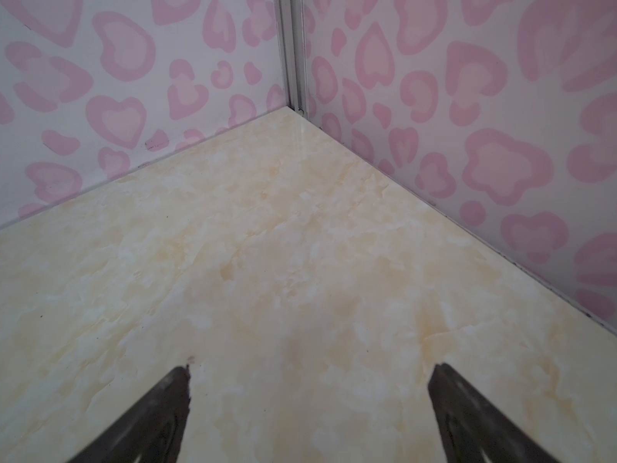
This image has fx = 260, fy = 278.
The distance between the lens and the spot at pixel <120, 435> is 6.3 centimetres.
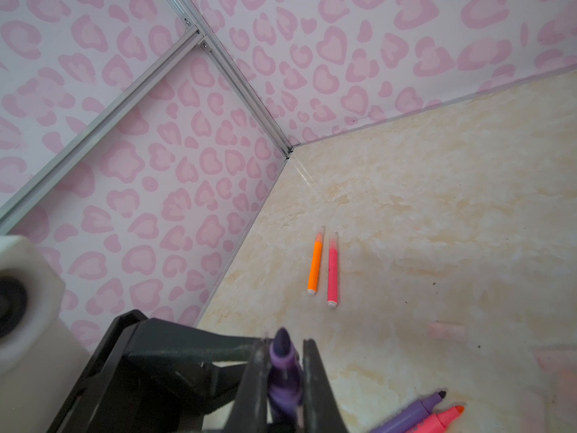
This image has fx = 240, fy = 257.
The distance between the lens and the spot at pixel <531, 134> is 36.3 centimetres.
